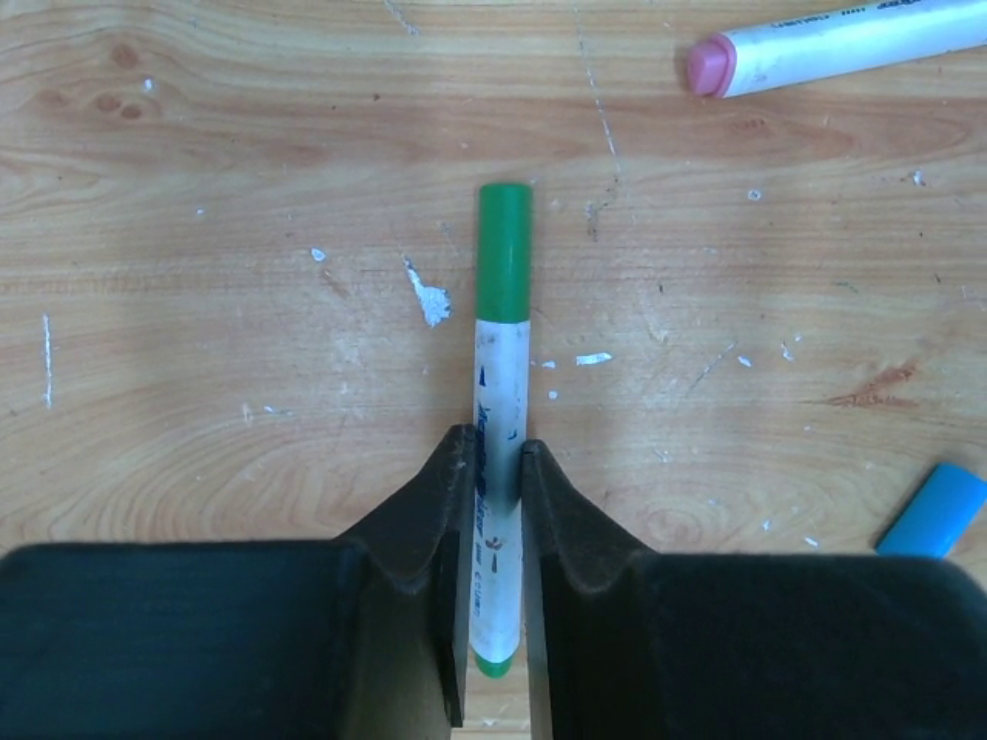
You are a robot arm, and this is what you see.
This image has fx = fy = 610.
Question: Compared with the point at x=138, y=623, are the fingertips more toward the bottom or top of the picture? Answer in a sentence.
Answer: The fingertips are nearer the top of the picture than the point at x=138, y=623.

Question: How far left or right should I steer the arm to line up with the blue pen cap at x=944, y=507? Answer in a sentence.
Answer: I need to move sideways to line up with the blue pen cap at x=944, y=507, and the move is 11.3 cm right.

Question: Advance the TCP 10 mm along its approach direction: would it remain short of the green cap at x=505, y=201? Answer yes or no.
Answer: yes

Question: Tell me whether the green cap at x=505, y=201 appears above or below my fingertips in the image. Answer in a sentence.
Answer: In the image, the green cap at x=505, y=201 is above the fingertips.

